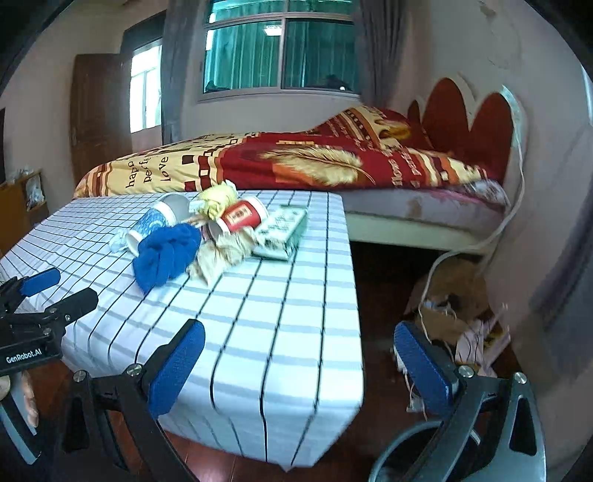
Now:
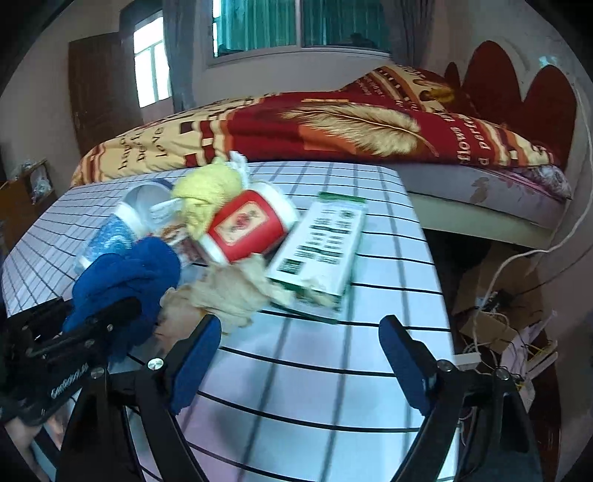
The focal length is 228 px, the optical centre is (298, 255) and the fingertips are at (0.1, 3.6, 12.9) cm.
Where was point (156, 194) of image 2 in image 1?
[181, 200]
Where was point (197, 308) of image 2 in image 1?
[217, 248]
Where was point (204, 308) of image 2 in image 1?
[221, 247]
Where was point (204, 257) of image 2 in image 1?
[214, 235]
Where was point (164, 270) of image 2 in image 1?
[194, 236]
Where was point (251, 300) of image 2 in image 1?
[247, 244]
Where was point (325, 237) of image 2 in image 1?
[281, 222]
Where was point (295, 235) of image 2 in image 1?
[266, 221]
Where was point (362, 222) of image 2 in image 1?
[305, 218]
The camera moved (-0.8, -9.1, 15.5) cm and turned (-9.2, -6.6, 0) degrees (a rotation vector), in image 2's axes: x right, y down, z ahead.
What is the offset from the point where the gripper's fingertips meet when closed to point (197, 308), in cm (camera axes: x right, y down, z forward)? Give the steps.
Same point in image 1: (217, 248)
Lens distortion: small
With the camera's turn undone = (217, 248) rotated by (9.2, 6.6, 0) degrees = (244, 212)
Parallax in y = 212 - 308 = -96 px
Pixels from centre = 212 - 255 = -43 px
Depth = (focal length · move down - pixels from centre · move ahead) / parallax = (228 · (-9.1) - (-43) · 15.5) / (-96) = (-2074.8 - (-666.5)) / (-96) = -1408.3 / (-96) = 14.7 cm
Right of the camera ≈ -7.1 cm
Down from the camera ≈ 3.7 cm
From the fingertips = (right, down, depth) - fingertips = (-7.1, 3.7, 14.7) - (0.1, 3.6, 12.9) = (-7.2, 0.1, 1.8) cm
If I closed now, would that point be between the fingertips? no
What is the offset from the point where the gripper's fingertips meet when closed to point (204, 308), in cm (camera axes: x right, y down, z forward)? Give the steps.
Same point in image 1: (221, 247)
Lens distortion: small
With the camera's turn undone = (221, 247) rotated by (9.2, 6.6, 0) degrees = (248, 211)
Parallax in y = 211 - 308 = -97 px
Pixels from centre = 211 - 255 = -44 px
Depth = (focal length · move down - pixels from centre · move ahead) / parallax = (228 · (-9.1) - (-44) · 15.5) / (-97) = (-2074.8 - (-682)) / (-97) = -1392.8 / (-97) = 14.4 cm
Right of the camera ≈ -6.4 cm
Down from the camera ≈ 3.6 cm
From the fingertips = (right, down, depth) - fingertips = (-6.4, 3.6, 14.4) - (0.1, 3.6, 12.9) = (-6.5, 0.0, 1.5) cm
If I closed now, would that point be between the fingertips? no
